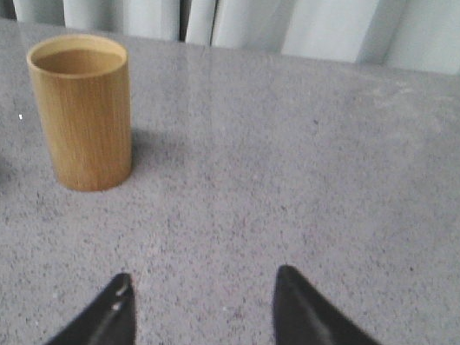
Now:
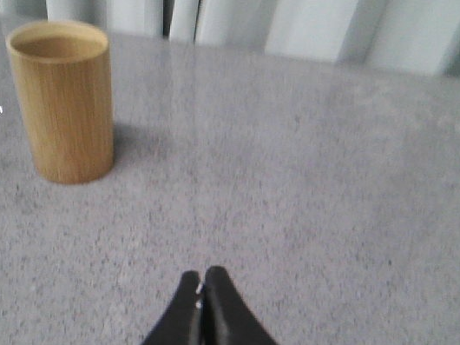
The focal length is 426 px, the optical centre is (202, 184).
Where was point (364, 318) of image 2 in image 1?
[386, 327]
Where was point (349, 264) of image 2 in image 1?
[370, 271]
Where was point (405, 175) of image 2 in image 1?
[427, 179]
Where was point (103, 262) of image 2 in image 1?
[123, 269]
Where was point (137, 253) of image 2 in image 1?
[156, 260]
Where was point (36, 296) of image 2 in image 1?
[59, 304]
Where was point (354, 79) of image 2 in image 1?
[373, 80]
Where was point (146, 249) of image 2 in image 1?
[165, 256]
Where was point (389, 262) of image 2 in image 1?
[410, 269]
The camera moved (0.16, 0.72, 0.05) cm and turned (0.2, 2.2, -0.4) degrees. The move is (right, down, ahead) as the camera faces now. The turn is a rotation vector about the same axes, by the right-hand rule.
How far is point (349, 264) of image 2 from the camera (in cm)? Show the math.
In image 1: (370, 271)
Lens distortion: small
With the camera's turn undone = (370, 271) rotated by (-0.2, -2.2, 0.4) degrees = (351, 272)
Shift in y = 272 - 264 = 8 px, too small to triangulate
Depth ~ 37.7 cm
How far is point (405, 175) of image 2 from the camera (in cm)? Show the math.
In image 1: (427, 179)
Lens distortion: small
With the camera's turn undone = (427, 179) rotated by (-0.2, -2.2, 0.4) degrees = (407, 182)
Shift in y = 182 - 175 = 7 px, too small to triangulate
Depth ~ 48.6 cm
